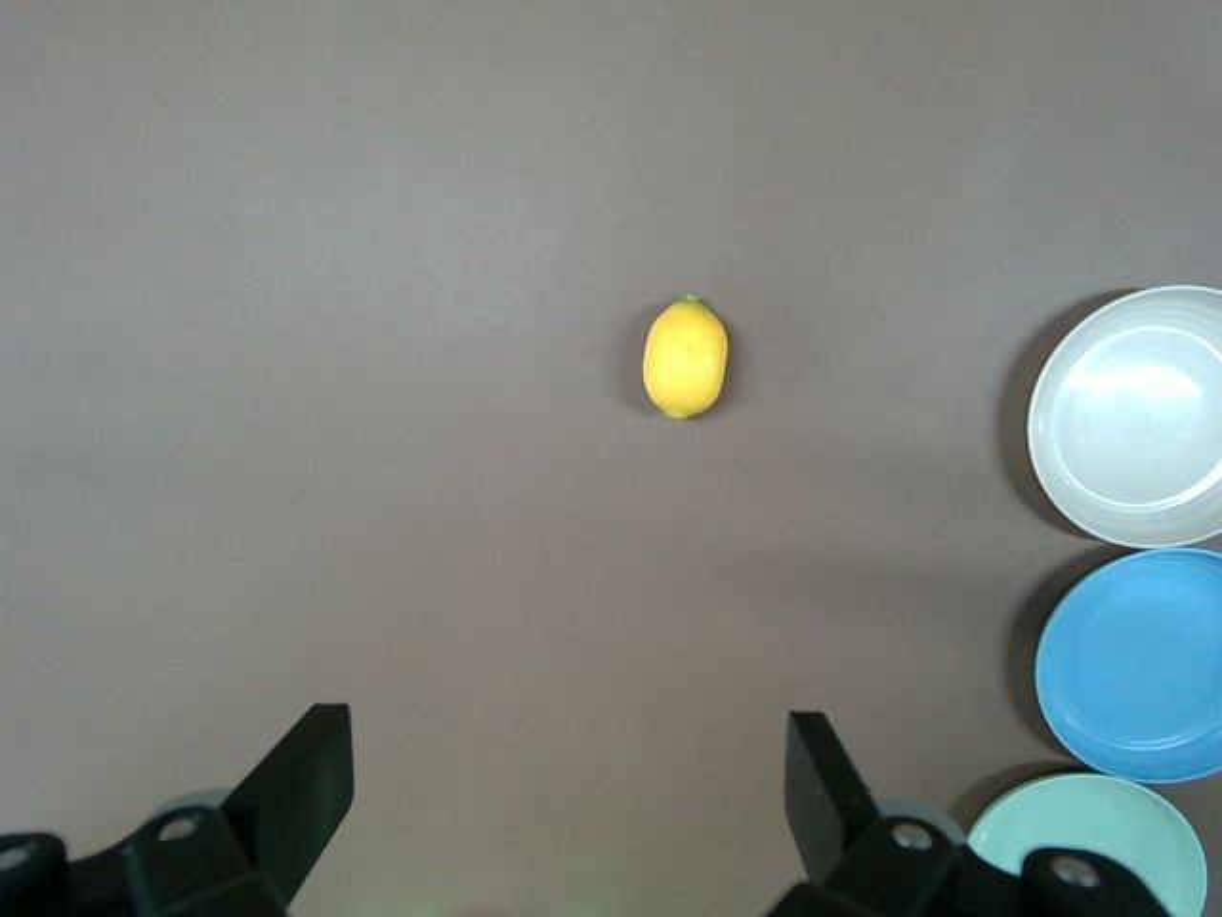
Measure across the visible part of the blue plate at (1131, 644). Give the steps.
Actual size: about 18.8 cm
Opposite edges: (1128, 556), (1128, 778)
Size in pixels = 778 - 556 = 222 px
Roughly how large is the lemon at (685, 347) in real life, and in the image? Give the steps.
Actual size: about 8.7 cm
Opposite edges: (685, 300), (685, 417)
Size in pixels = 417 - 300 = 117 px
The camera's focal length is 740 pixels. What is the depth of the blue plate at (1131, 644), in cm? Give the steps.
Distance = focal length * actual size / size in pixels = 740 * 18.8 / 222 = 62.7 cm
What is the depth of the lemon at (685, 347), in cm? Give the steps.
Distance = focal length * actual size / size in pixels = 740 * 8.7 / 117 = 55.0 cm
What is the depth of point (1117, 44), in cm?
53.6
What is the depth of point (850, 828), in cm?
11.4
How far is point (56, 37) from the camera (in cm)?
59.0
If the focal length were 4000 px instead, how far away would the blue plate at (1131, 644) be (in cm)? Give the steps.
Distance = focal length * actual size / size in pixels = 4000 * 18.8 / 222 = 338.7 cm
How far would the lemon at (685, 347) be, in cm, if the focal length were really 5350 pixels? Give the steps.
Distance = focal length * actual size / size in pixels = 5350 * 8.7 / 117 = 397.8 cm
